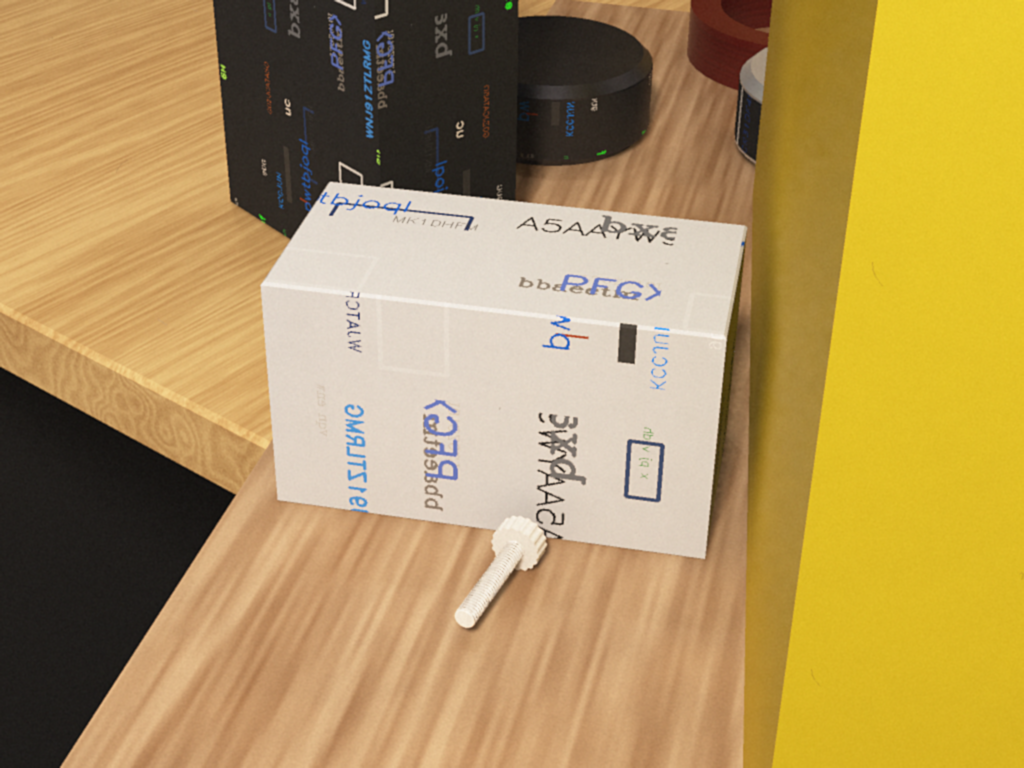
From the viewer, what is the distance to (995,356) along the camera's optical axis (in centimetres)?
25.7

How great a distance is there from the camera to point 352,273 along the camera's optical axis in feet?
1.498

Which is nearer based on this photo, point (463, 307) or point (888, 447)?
point (888, 447)

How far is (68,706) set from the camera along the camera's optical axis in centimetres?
116.6

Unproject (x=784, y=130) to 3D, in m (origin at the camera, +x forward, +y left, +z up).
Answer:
(0.455, -0.074, 0.069)

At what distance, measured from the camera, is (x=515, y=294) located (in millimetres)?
448

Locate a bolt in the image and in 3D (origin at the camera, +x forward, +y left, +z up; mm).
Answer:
[510,553], at (458, 0, -46)

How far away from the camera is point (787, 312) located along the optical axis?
1.234ft

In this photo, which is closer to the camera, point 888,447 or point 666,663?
point 888,447

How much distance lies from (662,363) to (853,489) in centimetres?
16.8

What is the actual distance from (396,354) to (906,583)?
0.665 feet

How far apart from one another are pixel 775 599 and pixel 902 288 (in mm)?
104

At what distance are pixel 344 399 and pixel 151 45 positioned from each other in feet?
1.248

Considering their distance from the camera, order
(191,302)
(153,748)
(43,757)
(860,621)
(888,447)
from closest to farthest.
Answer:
1. (888,447)
2. (860,621)
3. (153,748)
4. (191,302)
5. (43,757)

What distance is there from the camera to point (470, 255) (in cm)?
46.6

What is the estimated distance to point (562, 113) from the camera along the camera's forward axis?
0.666 m

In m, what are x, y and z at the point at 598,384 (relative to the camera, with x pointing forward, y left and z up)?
(0.447, -0.023, 0.000)

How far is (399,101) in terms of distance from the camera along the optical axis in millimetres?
556
